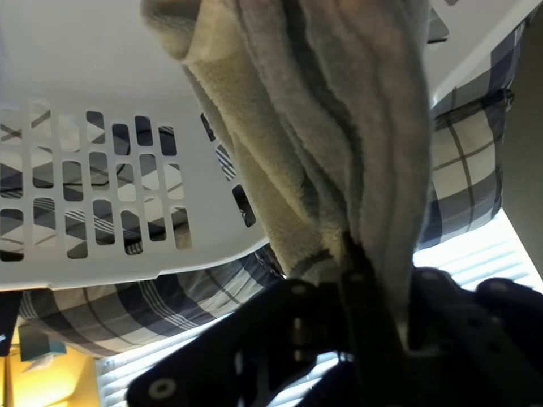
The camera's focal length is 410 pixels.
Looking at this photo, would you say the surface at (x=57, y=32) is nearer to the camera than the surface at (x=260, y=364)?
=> no
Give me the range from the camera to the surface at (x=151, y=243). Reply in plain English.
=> That's 21.9 inches.
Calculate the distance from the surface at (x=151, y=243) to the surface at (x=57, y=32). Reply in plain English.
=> About 10.5 inches, straight-line.
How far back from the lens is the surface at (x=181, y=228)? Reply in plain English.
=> I'd estimate 23.6 inches.
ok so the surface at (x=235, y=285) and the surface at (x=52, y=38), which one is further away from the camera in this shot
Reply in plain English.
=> The surface at (x=235, y=285).
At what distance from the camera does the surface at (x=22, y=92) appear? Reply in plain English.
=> Approximately 20.8 inches.
